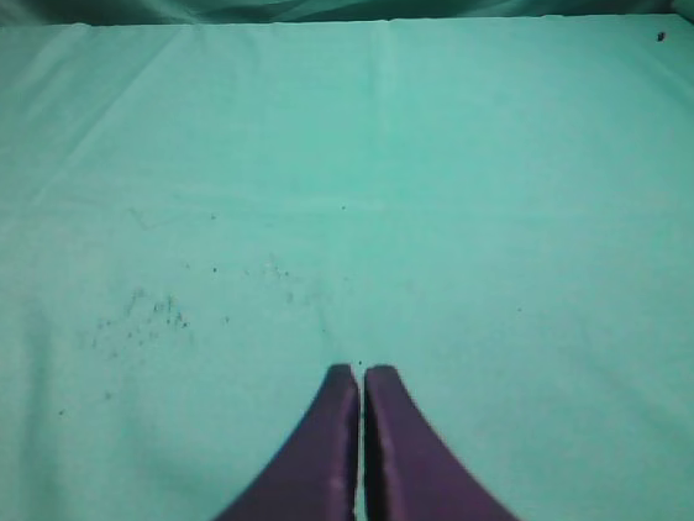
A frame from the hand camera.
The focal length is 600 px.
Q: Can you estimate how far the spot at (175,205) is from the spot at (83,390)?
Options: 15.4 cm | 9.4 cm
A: 15.4 cm
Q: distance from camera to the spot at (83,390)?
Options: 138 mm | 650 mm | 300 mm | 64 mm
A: 300 mm
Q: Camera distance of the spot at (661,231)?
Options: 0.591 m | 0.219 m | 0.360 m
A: 0.360 m
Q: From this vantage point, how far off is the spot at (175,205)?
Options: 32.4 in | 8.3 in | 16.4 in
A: 16.4 in
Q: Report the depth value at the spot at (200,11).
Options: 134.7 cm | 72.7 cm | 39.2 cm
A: 72.7 cm
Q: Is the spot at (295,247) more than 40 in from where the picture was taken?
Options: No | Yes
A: No
